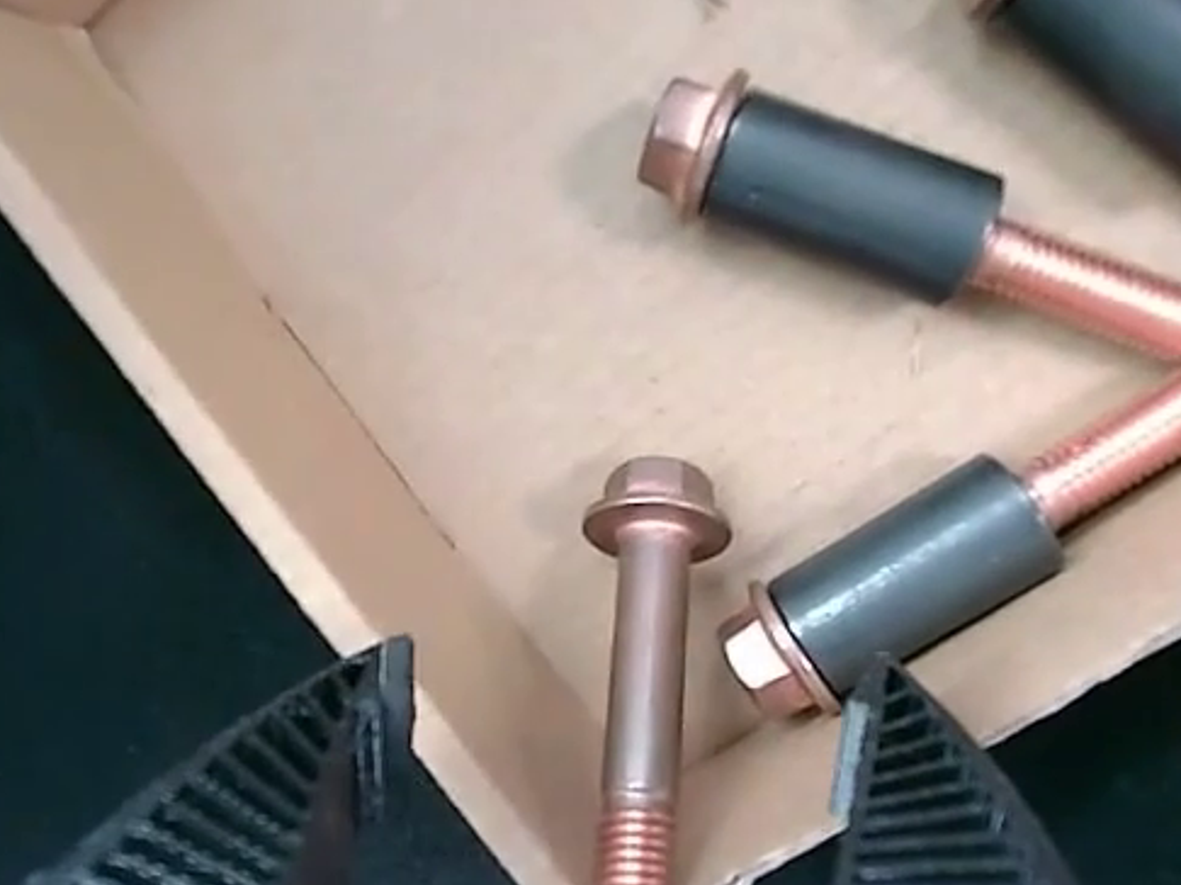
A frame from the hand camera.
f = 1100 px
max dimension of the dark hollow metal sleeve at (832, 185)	1.4in.
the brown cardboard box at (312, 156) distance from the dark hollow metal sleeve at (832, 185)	3.3in.
